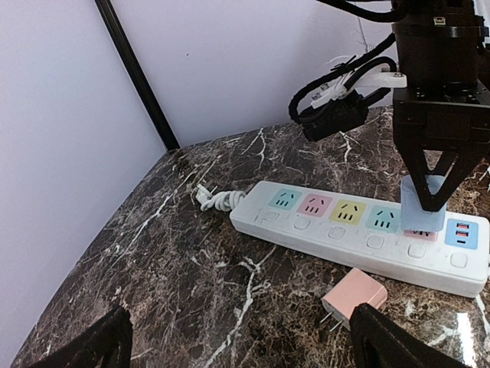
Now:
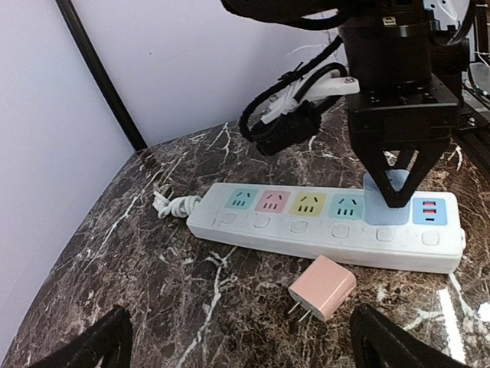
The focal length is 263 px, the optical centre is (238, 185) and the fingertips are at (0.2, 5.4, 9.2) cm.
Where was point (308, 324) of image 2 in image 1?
[338, 334]
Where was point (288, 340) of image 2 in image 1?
[317, 348]
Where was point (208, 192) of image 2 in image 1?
[253, 189]
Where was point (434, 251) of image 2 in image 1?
[461, 273]
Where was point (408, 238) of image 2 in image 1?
[438, 257]
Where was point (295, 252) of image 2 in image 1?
[331, 257]
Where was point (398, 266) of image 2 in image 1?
[427, 284]
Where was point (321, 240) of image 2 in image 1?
[356, 248]
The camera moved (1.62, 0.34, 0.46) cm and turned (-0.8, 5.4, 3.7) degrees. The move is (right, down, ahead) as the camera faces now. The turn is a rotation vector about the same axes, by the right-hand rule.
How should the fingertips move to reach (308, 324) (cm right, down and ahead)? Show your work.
Match in image 1: (338, 334)
Lens distortion: too large to triangulate
Depth ~ 19.6 cm
Right of the camera ~ 5.9 cm
Down from the camera ~ 11.8 cm
Offset = (right, down, depth) - fingertips = (5.9, 11.8, 19.6) - (0.2, 5.4, 9.2) = (5.7, 6.4, 10.4) cm
Between the fingers? no
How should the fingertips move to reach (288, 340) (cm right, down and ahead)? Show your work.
Match in image 1: (317, 348)
Lens distortion: too large to triangulate
Depth ~ 19.2 cm
Right of the camera ~ 4.2 cm
Down from the camera ~ 13.0 cm
Offset = (right, down, depth) - fingertips = (4.2, 13.0, 19.2) - (0.2, 5.4, 9.2) = (4.0, 7.6, 10.0) cm
Between the fingers? no
